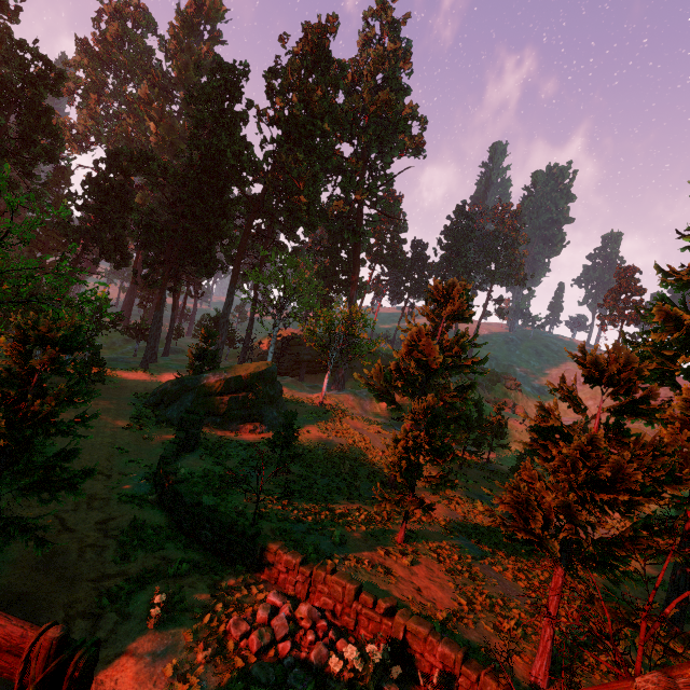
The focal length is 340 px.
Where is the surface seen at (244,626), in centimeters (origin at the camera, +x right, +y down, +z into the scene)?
(-228, 638, 780)

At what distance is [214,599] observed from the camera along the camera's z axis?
8781mm

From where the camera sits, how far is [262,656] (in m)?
7.50

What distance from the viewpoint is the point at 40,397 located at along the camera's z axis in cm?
784

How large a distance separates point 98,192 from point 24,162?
6.54m

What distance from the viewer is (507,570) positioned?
14.5 metres

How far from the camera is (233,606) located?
873 cm

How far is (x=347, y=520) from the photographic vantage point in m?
15.1

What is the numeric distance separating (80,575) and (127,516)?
2847mm

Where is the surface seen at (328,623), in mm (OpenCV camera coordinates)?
(-418, 6967, 8625)

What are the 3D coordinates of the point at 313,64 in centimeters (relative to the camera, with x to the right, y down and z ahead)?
(-383, -3386, 4159)

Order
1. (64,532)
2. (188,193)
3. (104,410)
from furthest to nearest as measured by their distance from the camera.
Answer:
(188,193)
(104,410)
(64,532)

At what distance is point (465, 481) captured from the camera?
2680 centimetres

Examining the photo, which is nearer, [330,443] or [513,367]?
[330,443]

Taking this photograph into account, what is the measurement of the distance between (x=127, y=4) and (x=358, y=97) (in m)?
61.3

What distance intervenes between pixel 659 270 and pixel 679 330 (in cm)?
354

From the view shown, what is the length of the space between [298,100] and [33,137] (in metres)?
26.9

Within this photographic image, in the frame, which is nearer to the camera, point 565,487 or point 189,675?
point 189,675

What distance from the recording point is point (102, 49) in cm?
6128

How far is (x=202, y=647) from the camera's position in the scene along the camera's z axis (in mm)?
7355

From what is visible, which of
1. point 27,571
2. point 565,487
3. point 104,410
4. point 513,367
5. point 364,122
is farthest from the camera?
point 513,367

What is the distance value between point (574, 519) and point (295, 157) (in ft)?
127
